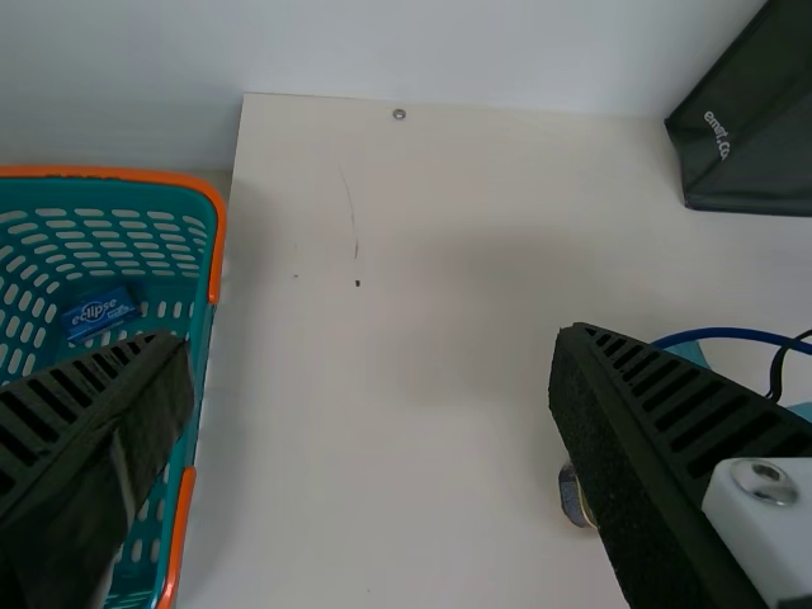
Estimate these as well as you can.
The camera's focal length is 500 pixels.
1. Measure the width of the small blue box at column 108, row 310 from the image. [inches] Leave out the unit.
1.5
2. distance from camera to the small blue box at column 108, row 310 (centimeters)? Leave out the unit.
55.5
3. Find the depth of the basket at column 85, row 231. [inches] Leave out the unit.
19.5
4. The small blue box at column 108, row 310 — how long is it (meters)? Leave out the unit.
0.079
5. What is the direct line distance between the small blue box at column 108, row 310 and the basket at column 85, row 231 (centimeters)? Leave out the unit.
10.1
